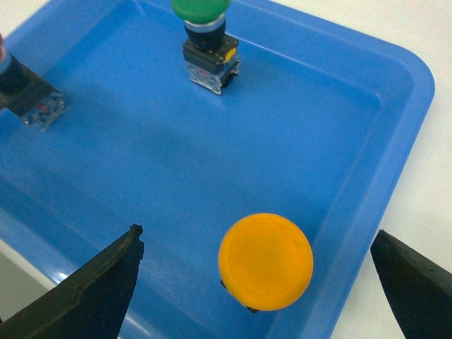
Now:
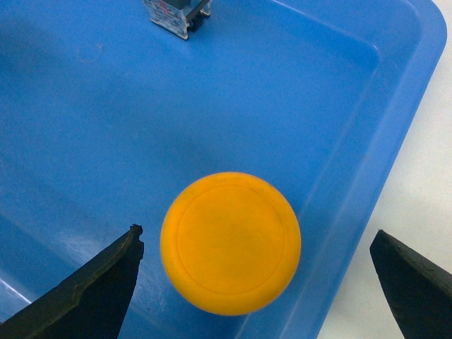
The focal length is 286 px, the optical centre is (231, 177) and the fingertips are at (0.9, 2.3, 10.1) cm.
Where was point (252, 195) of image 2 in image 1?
[279, 230]
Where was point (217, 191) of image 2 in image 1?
[255, 227]
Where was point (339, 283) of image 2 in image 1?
[348, 293]
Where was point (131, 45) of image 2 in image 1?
[176, 101]
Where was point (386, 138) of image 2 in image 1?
[385, 176]
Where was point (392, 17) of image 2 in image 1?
[389, 73]
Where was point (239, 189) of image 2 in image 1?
[270, 225]
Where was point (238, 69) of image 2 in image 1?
[263, 116]
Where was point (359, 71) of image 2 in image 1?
[365, 116]
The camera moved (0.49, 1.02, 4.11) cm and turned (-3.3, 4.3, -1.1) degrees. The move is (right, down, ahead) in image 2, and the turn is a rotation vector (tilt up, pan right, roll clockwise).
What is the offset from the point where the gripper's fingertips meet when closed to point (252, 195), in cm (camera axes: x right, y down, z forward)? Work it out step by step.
Same point in image 1: (279, 230)
Lens distortion: small
Corrected for the turn = (279, 230) rotated by (3.3, -4.3, 1.1) degrees = (256, 213)
Parallax in y = 213 - 195 = 18 px
Pixels from centre = 213 - 177 = 36 px
Depth = (focal length · move down - pixels from centre · move ahead) / parallax = (286 · 1.02 - 36 · 4.11) / 18 = (291.72 - 147.96) / 18 = 143.76 / 18 = 8.0 cm
Right of the camera = (x - centre x) · depth / focal length = (252 - 231) · 8.0 / 286 = 0.6 cm
Down from the camera = (y - centre y) · depth / focal length = (195 - 177) · 8.0 / 286 = 0.5 cm
From the fingertips = (right, down, depth) - fingertips = (0.6, 0.5, 8.0) - (0.9, 2.3, 10.1) = (-0.3, -1.8, -2.1) cm
If I closed now, would that point be between the fingertips? no
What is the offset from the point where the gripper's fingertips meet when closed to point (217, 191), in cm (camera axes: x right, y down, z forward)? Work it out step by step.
Same point in image 1: (255, 227)
Lens distortion: small
Corrected for the turn = (255, 227) rotated by (3.3, -4.3, 1.1) degrees = (233, 210)
Parallax in y = 210 - 191 = 19 px
Pixels from centre = 210 - 177 = 33 px
Depth = (focal length · move down - pixels from centre · move ahead) / parallax = (286 · 1.02 - 33 · 4.11) / 19 = (291.72 - 135.63) / 19 = 156.09 / 19 = 8.2 cm
Right of the camera = (x - centre x) · depth / focal length = (217 - 231) · 8.2 / 286 = -0.4 cm
Down from the camera = (y - centre y) · depth / focal length = (191 - 177) · 8.2 / 286 = 0.4 cm
From the fingertips = (right, down, depth) - fingertips = (-0.4, 0.4, 8.2) - (0.9, 2.3, 10.1) = (-1.3, -1.9, -1.9) cm
If I closed now, would that point be between the fingertips? no
